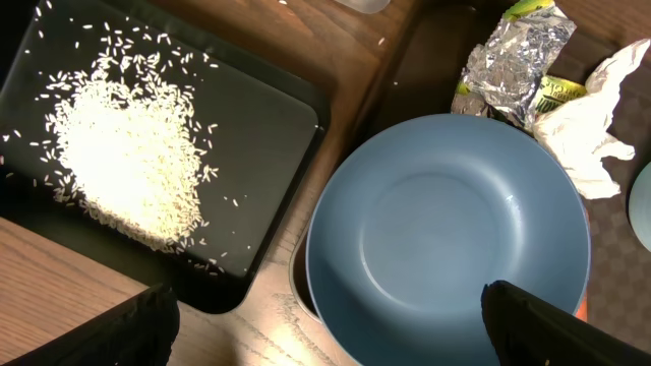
The gripper tips — how far from the black tray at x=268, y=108, in mm? Reply in plain English.
Answer: Distance from the fingertips to the black tray: 208 mm.
Need depth of the blue plate at x=449, y=214 from the camera. Measure in mm. Reply in plain English.
Answer: From the viewpoint of this photo, the blue plate at x=449, y=214 is 277 mm away.
To center the gripper on the blue plate at x=449, y=214, go left or right? Reply in plain English.
Answer: The blue plate at x=449, y=214 lies to the gripper's right.
